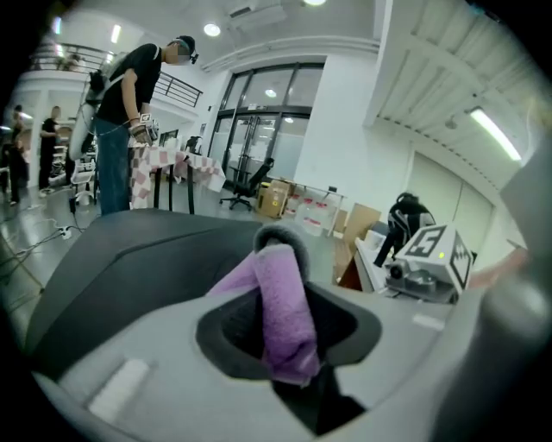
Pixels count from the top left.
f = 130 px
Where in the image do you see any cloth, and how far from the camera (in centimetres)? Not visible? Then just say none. [284, 306], 7 centimetres
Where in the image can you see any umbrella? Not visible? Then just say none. none
